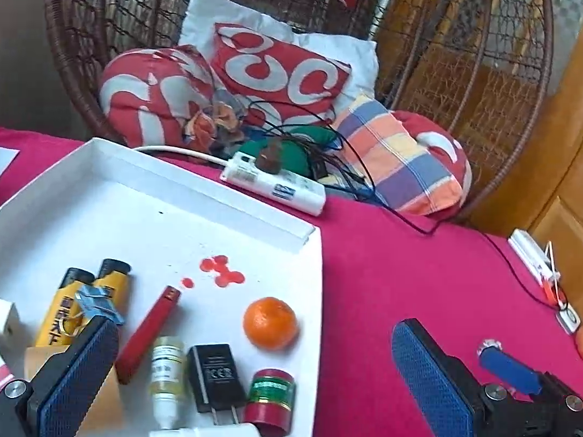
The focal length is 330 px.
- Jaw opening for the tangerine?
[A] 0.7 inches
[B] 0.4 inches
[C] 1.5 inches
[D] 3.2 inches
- C
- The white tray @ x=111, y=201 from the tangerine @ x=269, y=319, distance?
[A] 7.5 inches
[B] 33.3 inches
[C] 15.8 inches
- A
